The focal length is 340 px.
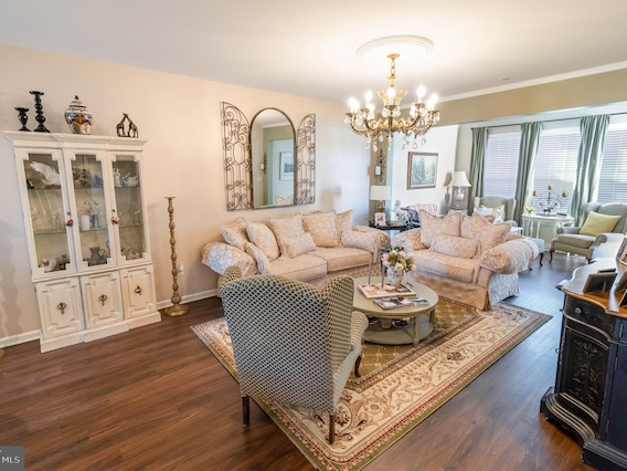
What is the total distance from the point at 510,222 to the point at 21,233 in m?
5.29

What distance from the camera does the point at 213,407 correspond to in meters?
2.31

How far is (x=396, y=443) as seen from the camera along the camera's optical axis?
201 centimetres

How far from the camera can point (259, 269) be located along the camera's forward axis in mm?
3722

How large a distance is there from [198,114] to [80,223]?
70.1 inches

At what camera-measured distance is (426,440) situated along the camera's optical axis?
2.04 m

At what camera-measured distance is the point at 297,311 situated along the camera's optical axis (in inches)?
66.6

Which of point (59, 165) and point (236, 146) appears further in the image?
point (236, 146)

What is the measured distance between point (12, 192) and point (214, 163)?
1.99m

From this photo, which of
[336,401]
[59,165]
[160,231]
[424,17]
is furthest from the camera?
[160,231]

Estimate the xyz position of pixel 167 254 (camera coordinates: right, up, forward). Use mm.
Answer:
(-1736, -228, 3934)

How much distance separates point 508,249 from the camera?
3844 millimetres

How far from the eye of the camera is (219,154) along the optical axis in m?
4.20

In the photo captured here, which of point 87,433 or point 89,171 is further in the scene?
point 89,171

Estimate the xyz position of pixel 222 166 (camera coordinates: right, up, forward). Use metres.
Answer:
(-1.16, 0.88, 4.25)

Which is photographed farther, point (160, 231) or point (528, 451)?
point (160, 231)

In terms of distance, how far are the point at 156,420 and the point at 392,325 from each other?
2.24 m

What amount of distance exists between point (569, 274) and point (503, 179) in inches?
113

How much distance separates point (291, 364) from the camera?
1.85m

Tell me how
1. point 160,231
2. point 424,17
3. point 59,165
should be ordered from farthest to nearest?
point 160,231 > point 59,165 > point 424,17

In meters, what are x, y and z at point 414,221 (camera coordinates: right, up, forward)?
(1.79, 0.25, 6.09)

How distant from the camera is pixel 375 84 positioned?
13.8ft

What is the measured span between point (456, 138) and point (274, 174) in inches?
203
